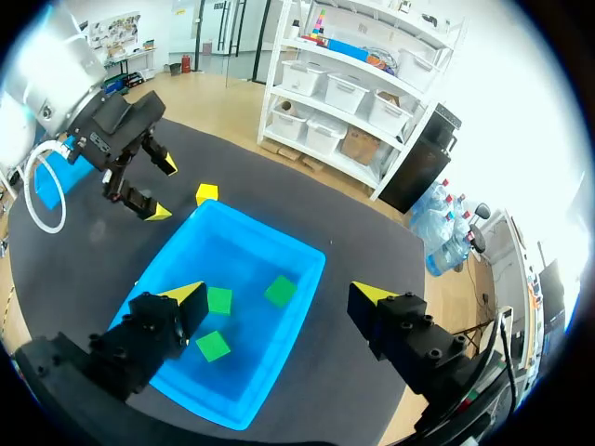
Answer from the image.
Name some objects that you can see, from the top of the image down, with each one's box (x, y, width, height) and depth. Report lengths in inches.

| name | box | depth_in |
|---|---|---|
| white metal shelf | [281, 39, 144, 62] | 33.5 |
| red fire extinguisher | [181, 55, 10, 18] | 107.2 |
| white storage bin | [282, 60, 45, 37] | 44.1 |
| white storage bin | [324, 73, 45, 41] | 42.2 |
| white metal shelf | [271, 86, 132, 66] | 44.9 |
| white storage bin | [368, 89, 45, 48] | 41.1 |
| white storage bin | [271, 102, 42, 38] | 57.0 |
| white storage bin | [306, 113, 42, 42] | 53.0 |
| cardboard box | [341, 125, 39, 40] | 55.0 |
| white metal shelf | [264, 126, 115, 63] | 57.3 |
| large plastic water bottle | [412, 178, 37, 37] | 48.1 |
| yellow cube | [195, 183, 23, 23] | 12.0 |
| blue plastic tray | [112, 200, 213, 230] | 10.9 |
| large plastic water bottle | [411, 209, 44, 47] | 39.6 |
| green cube | [265, 276, 33, 32] | 9.7 |
| green cube | [207, 287, 25, 28] | 8.1 |
| green cube | [196, 331, 35, 31] | 6.7 |

